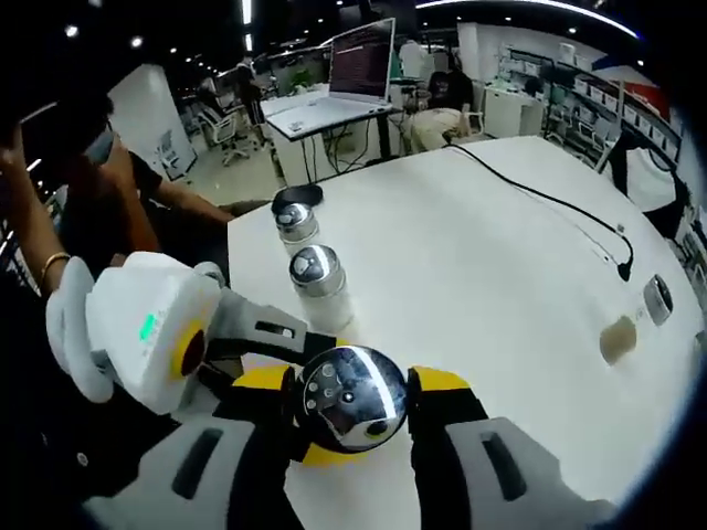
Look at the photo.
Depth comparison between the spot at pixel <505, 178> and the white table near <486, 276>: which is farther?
The spot at pixel <505, 178> is further away.
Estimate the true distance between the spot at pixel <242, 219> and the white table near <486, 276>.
approx 44.3 cm
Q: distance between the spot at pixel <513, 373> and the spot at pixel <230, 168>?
About 369.1 cm, straight-line.
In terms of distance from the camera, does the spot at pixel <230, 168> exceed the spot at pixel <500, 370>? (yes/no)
yes
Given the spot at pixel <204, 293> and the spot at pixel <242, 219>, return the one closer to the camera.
The spot at pixel <204, 293>, it seems.
